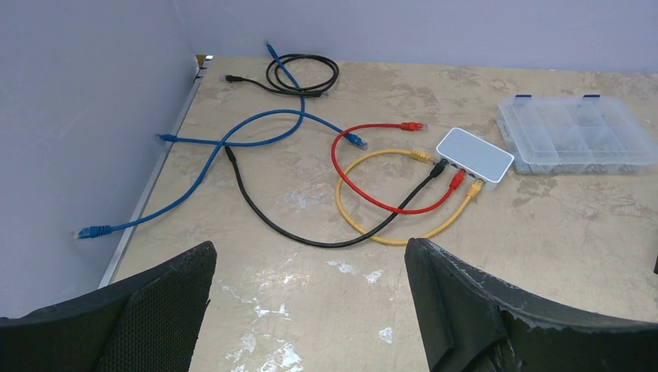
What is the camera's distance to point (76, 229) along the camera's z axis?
1.314ft

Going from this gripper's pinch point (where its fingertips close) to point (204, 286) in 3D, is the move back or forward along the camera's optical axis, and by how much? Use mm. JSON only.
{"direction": "back", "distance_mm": 28}

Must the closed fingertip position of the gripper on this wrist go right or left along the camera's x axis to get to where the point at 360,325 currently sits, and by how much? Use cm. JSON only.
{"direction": "right", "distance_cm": 3.8}

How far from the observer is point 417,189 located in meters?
0.469

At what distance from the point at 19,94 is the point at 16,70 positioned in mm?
23

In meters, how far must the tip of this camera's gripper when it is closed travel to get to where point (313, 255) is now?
0.290

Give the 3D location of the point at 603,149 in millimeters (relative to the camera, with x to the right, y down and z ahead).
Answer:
(398, -58, 487)

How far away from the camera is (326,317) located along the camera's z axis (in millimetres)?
387

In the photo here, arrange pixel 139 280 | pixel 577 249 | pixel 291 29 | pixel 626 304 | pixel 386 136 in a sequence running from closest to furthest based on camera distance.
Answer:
pixel 139 280 < pixel 626 304 < pixel 577 249 < pixel 386 136 < pixel 291 29

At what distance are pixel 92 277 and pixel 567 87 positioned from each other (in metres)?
0.847

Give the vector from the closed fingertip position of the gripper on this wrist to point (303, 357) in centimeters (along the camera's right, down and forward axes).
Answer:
(-2.5, 16.0, 21.4)

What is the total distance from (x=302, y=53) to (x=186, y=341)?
0.657 m

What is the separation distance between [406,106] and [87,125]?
0.481 metres

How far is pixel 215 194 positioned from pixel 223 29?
1.183 feet

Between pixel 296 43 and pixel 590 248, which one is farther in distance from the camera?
pixel 296 43

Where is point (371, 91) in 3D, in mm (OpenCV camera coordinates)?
(69, -181, 619)

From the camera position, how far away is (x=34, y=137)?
343 mm

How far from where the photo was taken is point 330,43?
2.150ft

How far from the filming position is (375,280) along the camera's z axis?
0.412 m

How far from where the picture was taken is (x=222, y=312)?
389 mm

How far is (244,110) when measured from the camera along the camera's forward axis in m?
0.588

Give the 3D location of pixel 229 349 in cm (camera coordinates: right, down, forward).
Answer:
(-11.6, 17.8, 36.6)

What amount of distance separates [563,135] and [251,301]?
51.2cm

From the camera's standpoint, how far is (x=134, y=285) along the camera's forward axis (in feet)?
0.287

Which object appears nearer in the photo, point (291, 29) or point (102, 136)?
point (102, 136)

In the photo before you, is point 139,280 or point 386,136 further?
point 386,136

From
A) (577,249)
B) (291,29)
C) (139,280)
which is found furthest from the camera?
(291,29)
